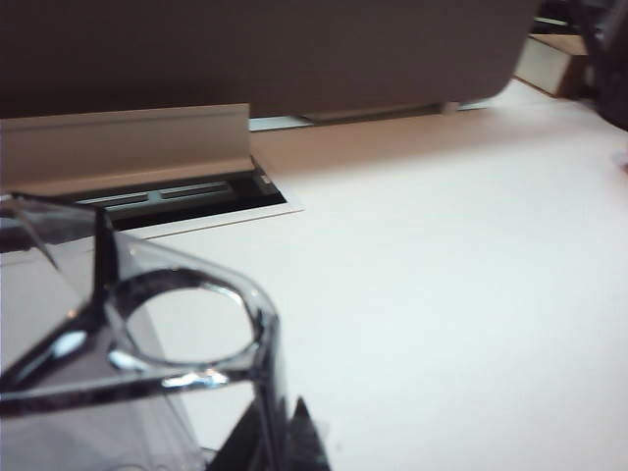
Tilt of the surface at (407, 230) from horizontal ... 0 deg
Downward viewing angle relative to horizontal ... 37 deg
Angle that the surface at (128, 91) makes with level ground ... 85 deg
